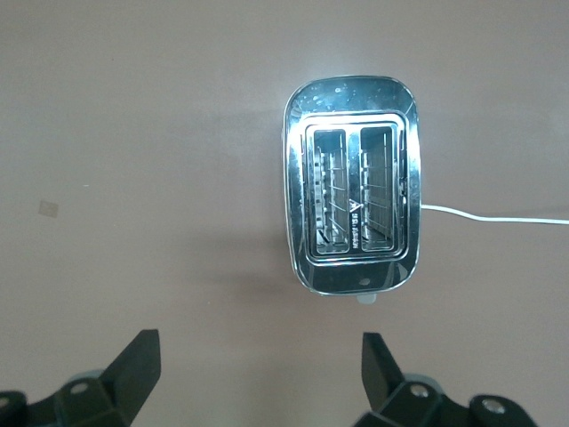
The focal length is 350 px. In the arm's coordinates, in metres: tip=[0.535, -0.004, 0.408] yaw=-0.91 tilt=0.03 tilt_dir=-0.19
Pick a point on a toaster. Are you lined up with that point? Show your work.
Toaster: pixel (351, 209)
Where the gripper would land: (273, 226)
Offset right in the picture ≈ 0.092 m
Offset up in the picture ≈ 0.043 m
Picture right, in the arm's axes = (cos(yaw), sin(yaw)) = (cos(-0.91), sin(-0.91)) = (0.614, -0.790)
Picture up, in the arm's axes = (-sin(yaw), cos(yaw)) = (0.790, 0.614)
Move = offset right × picture right + offset up × picture up = 0.092 × (0.614, -0.790) + 0.043 × (0.790, 0.614) = (0.090, -0.046) m
Goal = tip + move = (0.535, -0.004) + (0.090, -0.046) = (0.625, -0.050) m
Distance to move = √(0.090² + (-0.046)²) = 0.101 m
Lined up (within 0.02 m)? 0.101 ≥ 0.02, so no
